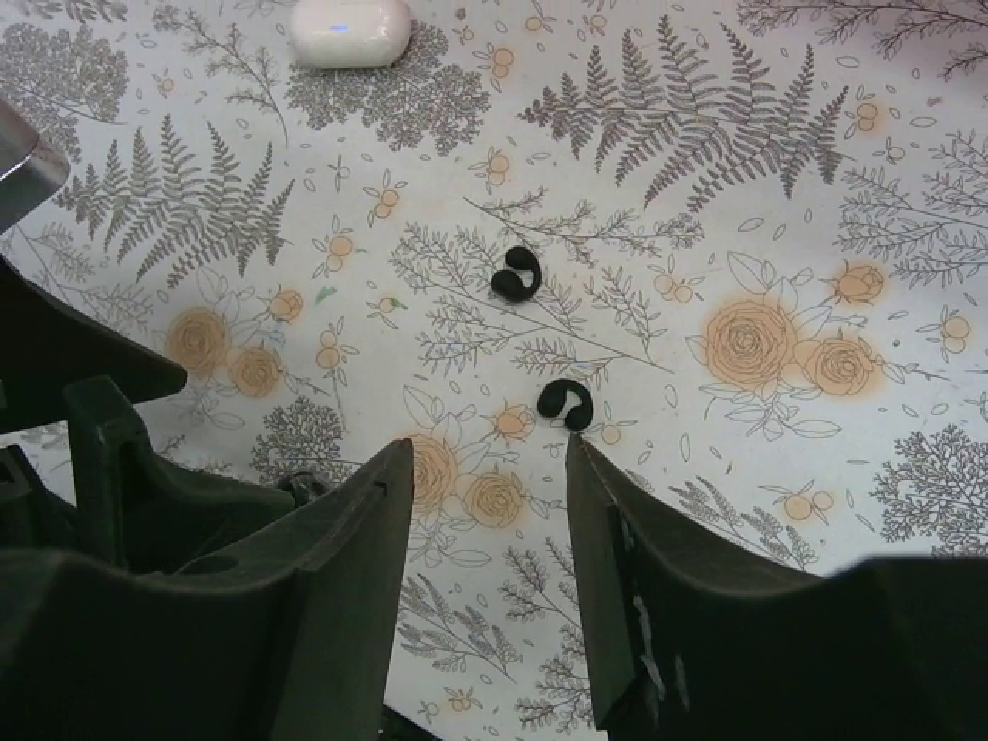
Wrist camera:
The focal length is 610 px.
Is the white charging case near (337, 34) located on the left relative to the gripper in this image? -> Yes
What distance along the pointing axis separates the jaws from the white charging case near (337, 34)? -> 25.9 centimeters
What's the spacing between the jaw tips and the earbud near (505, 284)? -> 15.9 centimeters
